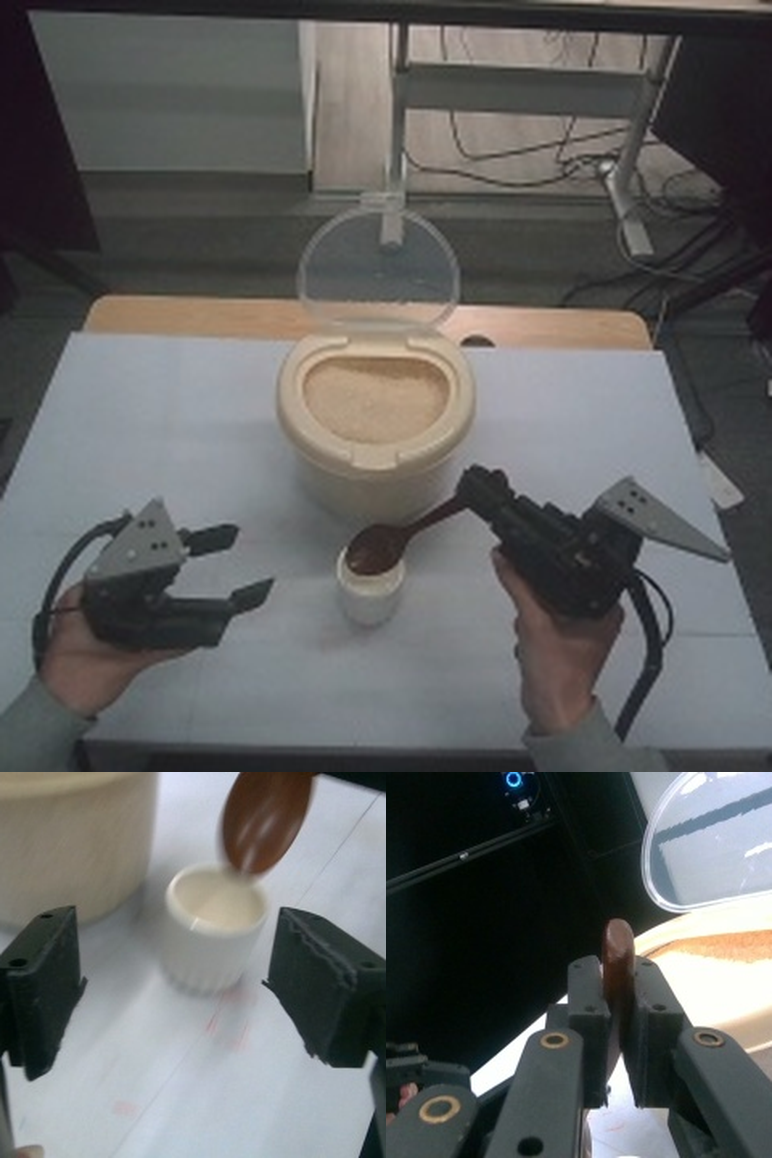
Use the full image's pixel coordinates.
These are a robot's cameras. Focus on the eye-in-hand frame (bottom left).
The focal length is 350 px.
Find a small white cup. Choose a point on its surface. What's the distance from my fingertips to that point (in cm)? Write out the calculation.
Where the fingertips would meet: pixel (168, 950), depth ≈ 10.8 cm
Small white cup: pixel (214, 936), depth ≈ 19.9 cm
Forward = object depth - fingertip depth = 19.9 - 10.8 = 9.1 cm
Right of the fingertips ≈ 3.0 cm
Down from the fingertips ≈ -1.2 cm
Distance = sqrt(forward^2 + right^2 + down^2) = sqrt(9.1^2 + 3.0^2 + (-1.2)^2) = 9.7 cm
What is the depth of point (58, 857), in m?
0.21
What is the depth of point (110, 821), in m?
0.21
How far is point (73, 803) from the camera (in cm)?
18.5
